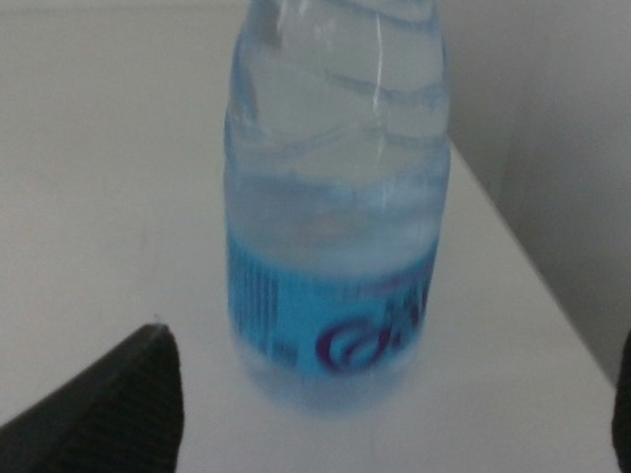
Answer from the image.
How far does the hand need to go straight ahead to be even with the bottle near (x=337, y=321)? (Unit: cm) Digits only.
6.1
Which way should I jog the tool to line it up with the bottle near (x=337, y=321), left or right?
left
